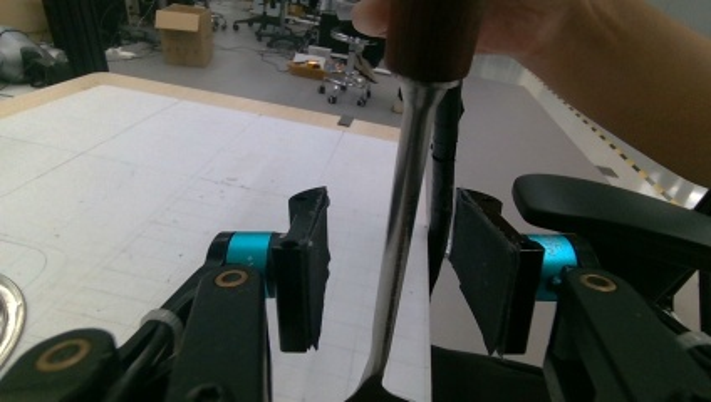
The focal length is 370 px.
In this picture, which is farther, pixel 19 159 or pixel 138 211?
pixel 19 159

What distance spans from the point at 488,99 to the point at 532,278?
3498mm

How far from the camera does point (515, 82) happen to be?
13.073ft

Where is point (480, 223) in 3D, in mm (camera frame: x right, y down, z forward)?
(31, 6, 89)

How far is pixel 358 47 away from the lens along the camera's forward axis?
2440 millimetres

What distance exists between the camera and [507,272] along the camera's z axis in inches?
2.96

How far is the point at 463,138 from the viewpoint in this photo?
7.855 feet

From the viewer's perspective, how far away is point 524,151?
92.09 inches

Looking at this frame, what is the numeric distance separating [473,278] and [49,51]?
275.8cm

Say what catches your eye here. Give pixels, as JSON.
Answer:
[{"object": "thin metal shaft", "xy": [403, 235]}]

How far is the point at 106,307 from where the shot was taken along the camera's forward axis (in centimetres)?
23.9

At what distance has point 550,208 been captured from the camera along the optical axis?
1.131ft

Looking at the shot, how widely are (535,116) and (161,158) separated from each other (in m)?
3.203

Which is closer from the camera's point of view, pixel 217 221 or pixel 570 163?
pixel 217 221

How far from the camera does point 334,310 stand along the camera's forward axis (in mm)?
264

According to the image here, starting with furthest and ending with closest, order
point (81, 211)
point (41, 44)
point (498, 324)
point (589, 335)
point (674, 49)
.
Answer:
point (41, 44) > point (81, 211) > point (674, 49) > point (498, 324) > point (589, 335)

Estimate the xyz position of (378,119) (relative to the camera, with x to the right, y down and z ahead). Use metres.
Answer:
(0.148, -0.540, 2.424)

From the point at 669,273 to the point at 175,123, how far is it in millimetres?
575
